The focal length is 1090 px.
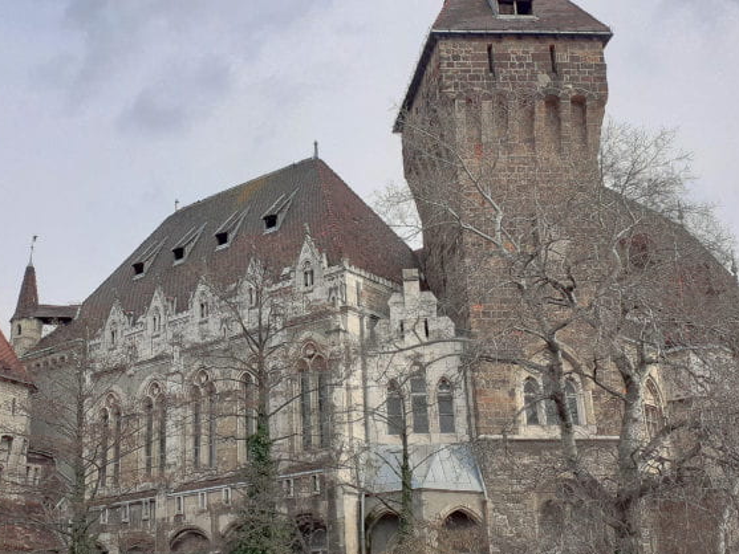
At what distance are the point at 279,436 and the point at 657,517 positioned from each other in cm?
923

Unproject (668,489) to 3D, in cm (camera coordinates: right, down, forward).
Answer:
(473, 340, 1803)

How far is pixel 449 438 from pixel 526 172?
22.8 feet

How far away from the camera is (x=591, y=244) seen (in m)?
21.0

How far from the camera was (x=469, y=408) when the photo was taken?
2636cm

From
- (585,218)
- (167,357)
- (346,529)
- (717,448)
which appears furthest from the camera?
(167,357)

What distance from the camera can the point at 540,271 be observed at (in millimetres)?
18905

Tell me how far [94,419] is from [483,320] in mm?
12788

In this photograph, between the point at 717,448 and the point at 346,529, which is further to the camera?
the point at 346,529

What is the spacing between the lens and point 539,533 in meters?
23.2

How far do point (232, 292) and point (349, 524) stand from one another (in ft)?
26.2

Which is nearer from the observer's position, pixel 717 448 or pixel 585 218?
pixel 717 448

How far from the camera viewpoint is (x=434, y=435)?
1041 inches

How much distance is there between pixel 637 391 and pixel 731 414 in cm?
152

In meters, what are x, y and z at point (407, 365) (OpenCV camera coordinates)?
(0.93, 2.19, 27.38)

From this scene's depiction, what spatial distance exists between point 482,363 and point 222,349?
7.94 meters

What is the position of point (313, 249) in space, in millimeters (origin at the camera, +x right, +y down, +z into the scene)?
(-1480, -717, 28763)

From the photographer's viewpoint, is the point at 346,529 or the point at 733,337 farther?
the point at 346,529

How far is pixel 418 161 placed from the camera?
2574 cm

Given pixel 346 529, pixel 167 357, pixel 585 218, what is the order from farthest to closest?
pixel 167 357
pixel 346 529
pixel 585 218

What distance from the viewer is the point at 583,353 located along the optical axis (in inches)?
1057

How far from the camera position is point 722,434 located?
56.2 ft

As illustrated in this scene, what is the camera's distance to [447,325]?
27447mm
